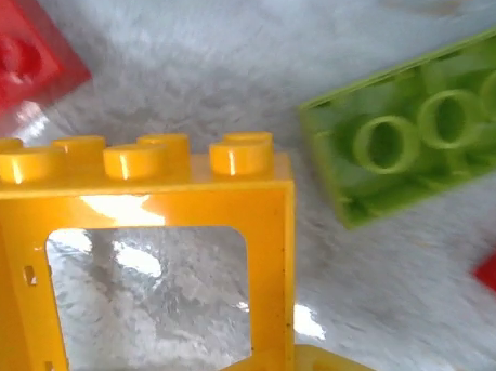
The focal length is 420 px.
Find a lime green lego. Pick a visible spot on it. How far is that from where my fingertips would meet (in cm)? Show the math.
Where the fingertips would meet: pixel (288, 369), depth ≈ 9.3 cm
Lime green lego: pixel (440, 121), depth ≈ 10.1 cm
Ahead = object depth - fingertip depth = 10.1 - 9.3 = 0.8 cm
Right of the fingertips ≈ 3.6 cm
Down from the fingertips ≈ -5.7 cm
Distance = sqrt(ahead^2 + right^2 + down^2) = sqrt(0.8^2 + 3.6^2 + (-5.7)^2) = 6.8 cm
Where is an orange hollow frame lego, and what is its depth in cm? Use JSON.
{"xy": [4, 195], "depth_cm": 6.0}
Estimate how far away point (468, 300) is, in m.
0.132
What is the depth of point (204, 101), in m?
0.112
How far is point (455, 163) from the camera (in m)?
0.101
